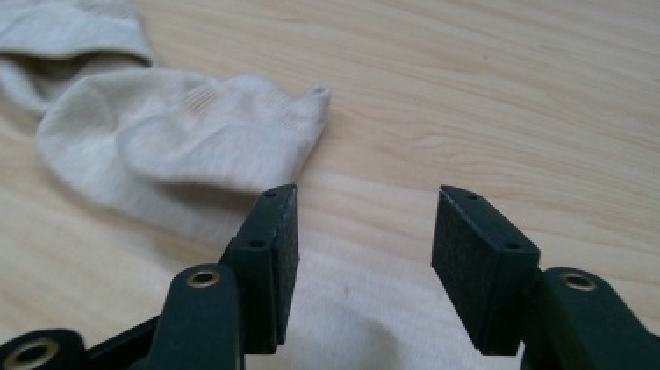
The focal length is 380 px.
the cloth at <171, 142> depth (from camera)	13 cm.
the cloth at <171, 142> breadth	10 cm.
